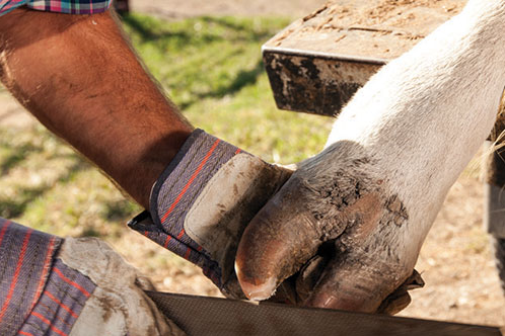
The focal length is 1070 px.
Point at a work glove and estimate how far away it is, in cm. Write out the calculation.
Location: (222, 221)
Edge pixels: (161, 176), (394, 312)
Size in pixels = √((394 − 161)² + (312 − 176)²) = 270 px
True size ≈ 23.0 cm
Distance from the camera = focal length × true size / size in pixels = 1070 × 23.0 / 270 = 91.1 cm
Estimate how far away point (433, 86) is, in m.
0.88
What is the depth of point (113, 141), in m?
0.97
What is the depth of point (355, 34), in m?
1.05
